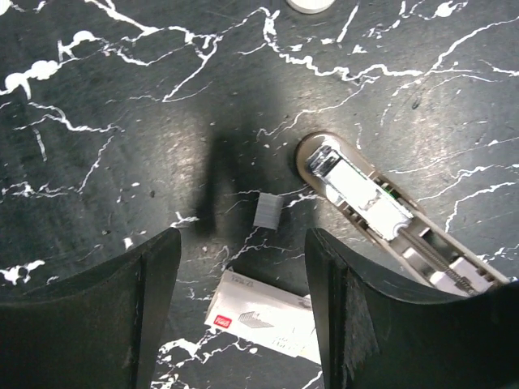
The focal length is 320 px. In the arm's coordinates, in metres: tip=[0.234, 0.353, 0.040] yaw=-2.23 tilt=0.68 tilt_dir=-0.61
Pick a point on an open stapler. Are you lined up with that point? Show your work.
Open stapler: pixel (381, 207)
Spot straight below the gripper: (245, 219)
Error right in the image ≈ 0.064 m
Error up in the image ≈ 0.012 m
Image right, in the arm's axes = (cos(yaw), sin(yaw)) = (cos(-2.23), sin(-2.23)) = (-0.612, -0.790)
Image up, in the arm's axes = (-sin(yaw), cos(yaw)) = (0.790, -0.612)
Move = error right × image right + error up × image up = 0.064 × (-0.612, -0.790) + 0.012 × (0.790, -0.612) = (-0.030, -0.058) m
Goal = tip + move = (0.234, 0.353) + (-0.030, -0.058) = (0.204, 0.295) m
Distance to move = √((-0.030)² + (-0.058)²) = 0.065 m
Lined up (within 0.02 m)? 0.065 ≥ 0.02, so no
